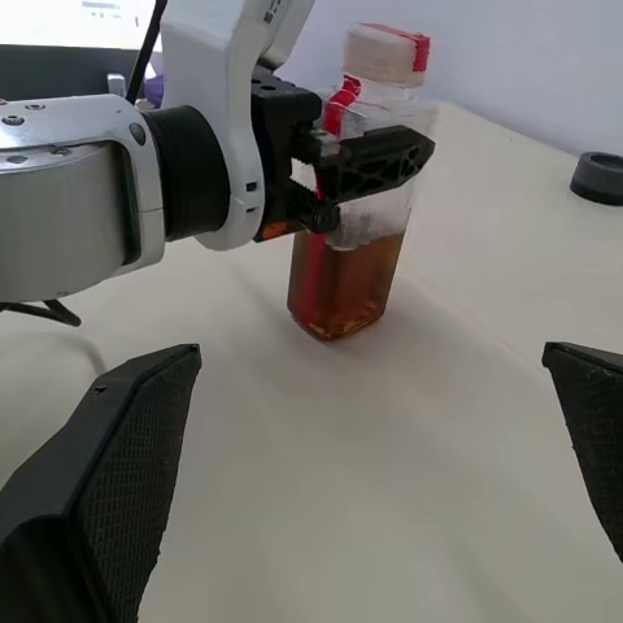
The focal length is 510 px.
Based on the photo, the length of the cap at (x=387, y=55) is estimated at 3.7 cm.
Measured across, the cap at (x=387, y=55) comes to 2.4 cm.
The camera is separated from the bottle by 27.2 cm.
